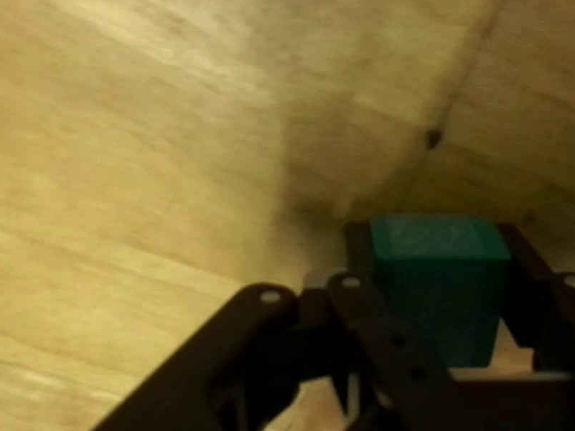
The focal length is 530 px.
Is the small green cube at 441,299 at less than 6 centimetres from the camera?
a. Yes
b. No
b
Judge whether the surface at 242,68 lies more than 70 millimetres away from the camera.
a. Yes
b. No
a
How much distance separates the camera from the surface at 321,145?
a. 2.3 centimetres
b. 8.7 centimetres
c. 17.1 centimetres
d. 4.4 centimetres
c
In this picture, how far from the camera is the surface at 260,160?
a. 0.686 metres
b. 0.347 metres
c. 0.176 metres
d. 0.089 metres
c
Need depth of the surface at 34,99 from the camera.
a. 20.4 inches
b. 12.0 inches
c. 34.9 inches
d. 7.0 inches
d
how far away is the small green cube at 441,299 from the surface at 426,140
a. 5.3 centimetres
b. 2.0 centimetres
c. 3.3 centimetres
a
